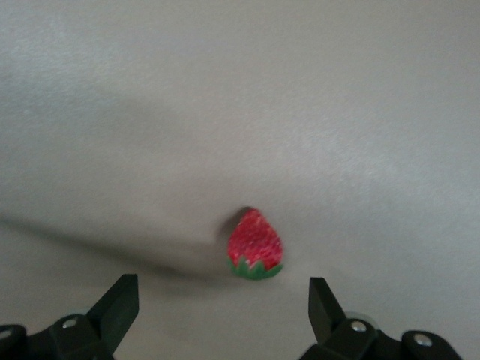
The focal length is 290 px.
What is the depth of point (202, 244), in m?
0.165
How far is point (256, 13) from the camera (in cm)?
15.1
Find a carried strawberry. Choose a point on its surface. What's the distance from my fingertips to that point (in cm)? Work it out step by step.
Where the fingertips would meet: at (224, 293), depth ~ 16.4 cm
Carried strawberry: at (256, 250), depth ~ 14.4 cm
Forward = object depth - fingertip depth = 14.4 - 16.4 = -2.0 cm
Right of the fingertips ~ 1.7 cm
Down from the fingertips ~ -2.9 cm
Straight-line distance = sqrt(forward**2 + right**2 + down**2) = sqrt((-2.0)**2 + 1.7**2 + (-2.9)**2) = 3.9 cm
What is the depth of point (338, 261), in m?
0.180
